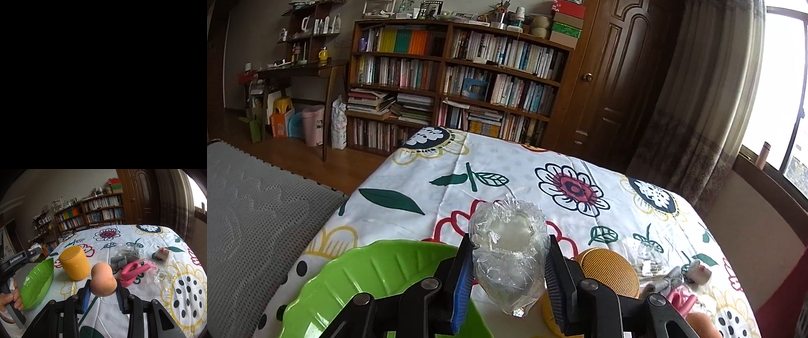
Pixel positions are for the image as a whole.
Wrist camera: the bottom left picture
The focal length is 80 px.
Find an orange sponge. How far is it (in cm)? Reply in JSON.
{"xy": [102, 281], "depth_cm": 9.7}
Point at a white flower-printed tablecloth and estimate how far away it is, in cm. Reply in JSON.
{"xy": [148, 236], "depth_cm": 32.2}
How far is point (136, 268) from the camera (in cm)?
18.9
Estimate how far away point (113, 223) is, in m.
1.480
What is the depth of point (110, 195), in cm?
112.0
